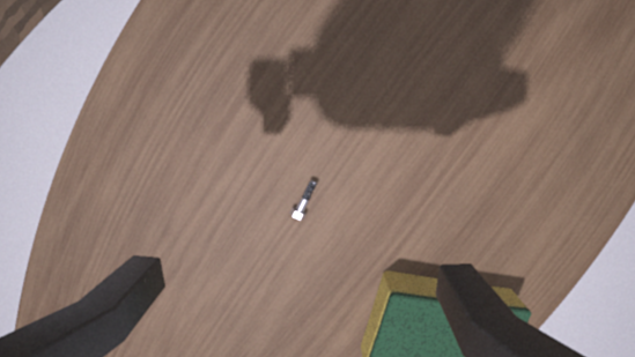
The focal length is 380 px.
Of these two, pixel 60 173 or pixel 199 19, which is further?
pixel 60 173

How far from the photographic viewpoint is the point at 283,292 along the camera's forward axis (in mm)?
231

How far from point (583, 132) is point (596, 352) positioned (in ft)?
0.66

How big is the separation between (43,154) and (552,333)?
0.40 m

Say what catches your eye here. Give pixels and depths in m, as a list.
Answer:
- sponge (419,334): 0.199 m
- bolt (303,201): 0.211 m

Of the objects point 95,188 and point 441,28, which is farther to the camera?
point 95,188

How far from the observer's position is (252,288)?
0.23 m

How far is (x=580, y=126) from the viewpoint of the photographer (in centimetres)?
20.3

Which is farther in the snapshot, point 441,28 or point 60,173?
point 60,173

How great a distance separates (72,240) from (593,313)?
402mm

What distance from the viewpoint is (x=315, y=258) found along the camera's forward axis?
0.23 meters

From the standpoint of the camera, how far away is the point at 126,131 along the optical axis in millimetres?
210

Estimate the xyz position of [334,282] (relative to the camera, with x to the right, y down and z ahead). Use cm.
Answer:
(1.0, 6.4, 22.8)

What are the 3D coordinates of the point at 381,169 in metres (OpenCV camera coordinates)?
(0.036, -0.005, 0.212)

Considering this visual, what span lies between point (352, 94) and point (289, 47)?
4.3 centimetres

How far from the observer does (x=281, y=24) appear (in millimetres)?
196

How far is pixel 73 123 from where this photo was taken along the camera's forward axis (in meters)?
0.21

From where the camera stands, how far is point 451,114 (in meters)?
0.20
